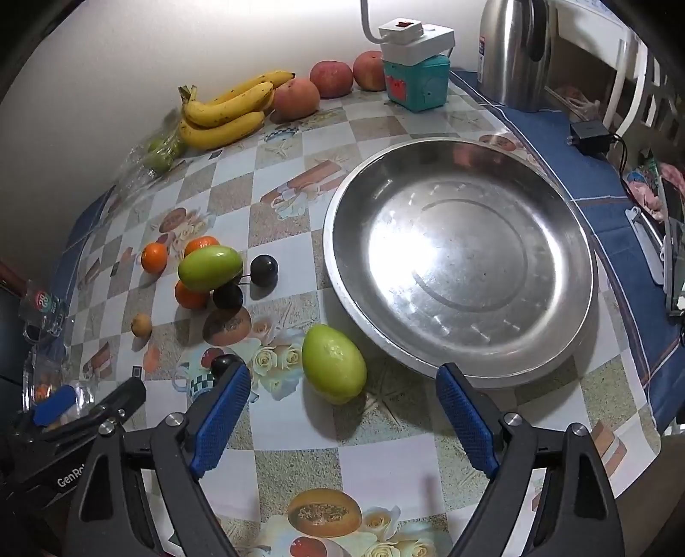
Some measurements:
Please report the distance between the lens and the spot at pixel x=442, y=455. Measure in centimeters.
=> Approximately 14.4 centimeters
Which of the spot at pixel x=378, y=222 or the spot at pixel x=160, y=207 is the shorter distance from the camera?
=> The spot at pixel x=378, y=222
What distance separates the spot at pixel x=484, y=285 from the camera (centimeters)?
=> Approximately 18.8 centimeters
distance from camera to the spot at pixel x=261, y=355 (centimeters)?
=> Approximately 19.9 centimeters
